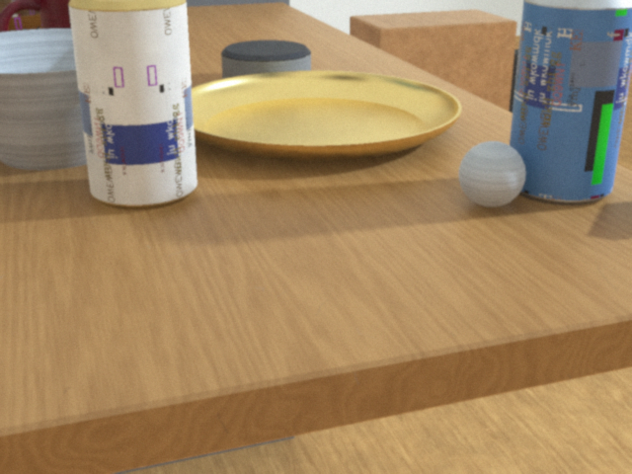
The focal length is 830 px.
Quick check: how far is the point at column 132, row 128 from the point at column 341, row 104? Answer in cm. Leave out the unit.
27.8
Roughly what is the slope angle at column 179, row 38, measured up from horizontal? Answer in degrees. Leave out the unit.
90
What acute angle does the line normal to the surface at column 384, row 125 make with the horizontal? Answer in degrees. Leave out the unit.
90
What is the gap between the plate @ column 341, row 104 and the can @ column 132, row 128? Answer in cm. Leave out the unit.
3.4
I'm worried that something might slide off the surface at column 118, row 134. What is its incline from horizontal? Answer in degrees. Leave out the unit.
90
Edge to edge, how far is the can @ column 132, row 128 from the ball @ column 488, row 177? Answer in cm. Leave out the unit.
16.3
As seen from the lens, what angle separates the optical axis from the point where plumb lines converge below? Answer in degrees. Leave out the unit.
66
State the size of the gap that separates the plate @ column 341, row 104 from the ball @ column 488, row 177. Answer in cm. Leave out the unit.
6.3
